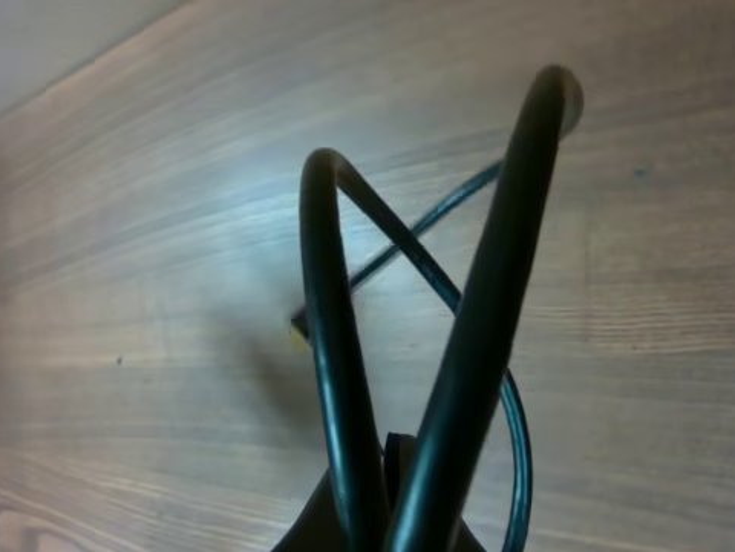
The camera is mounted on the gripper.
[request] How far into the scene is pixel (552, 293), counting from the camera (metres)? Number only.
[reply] 0.332
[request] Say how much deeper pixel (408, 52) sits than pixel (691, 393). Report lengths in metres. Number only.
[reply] 0.101
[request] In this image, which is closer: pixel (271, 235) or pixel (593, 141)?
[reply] pixel (593, 141)
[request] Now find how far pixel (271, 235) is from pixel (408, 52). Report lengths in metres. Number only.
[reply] 0.200
